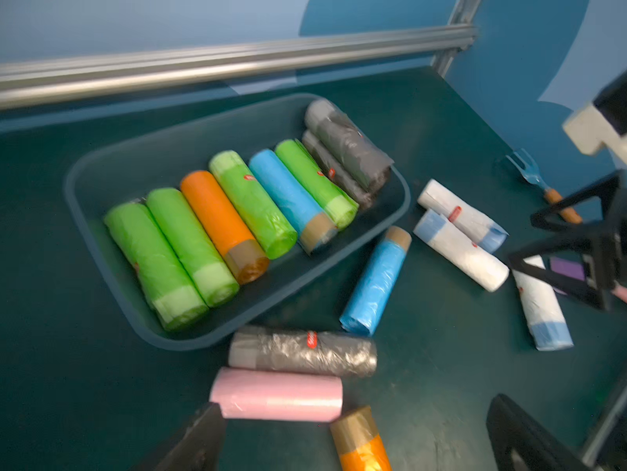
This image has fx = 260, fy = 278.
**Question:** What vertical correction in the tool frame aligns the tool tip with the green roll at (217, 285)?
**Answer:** 6.8 cm down

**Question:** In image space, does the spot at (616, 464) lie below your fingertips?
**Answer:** Yes

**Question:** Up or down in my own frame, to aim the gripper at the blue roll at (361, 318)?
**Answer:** Down

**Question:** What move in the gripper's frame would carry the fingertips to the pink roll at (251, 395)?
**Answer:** 9.6 cm left, 13.7 cm down and 10.5 cm forward

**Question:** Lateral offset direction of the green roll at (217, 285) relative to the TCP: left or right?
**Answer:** Left

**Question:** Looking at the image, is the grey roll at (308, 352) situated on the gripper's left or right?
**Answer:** Left

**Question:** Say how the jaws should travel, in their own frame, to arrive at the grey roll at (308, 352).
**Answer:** 4.5 cm left, 12.0 cm down and 13.9 cm forward

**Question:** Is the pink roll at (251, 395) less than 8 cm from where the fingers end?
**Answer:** No

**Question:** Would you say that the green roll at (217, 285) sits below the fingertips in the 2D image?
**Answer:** No

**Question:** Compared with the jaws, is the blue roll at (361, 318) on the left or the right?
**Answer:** Right

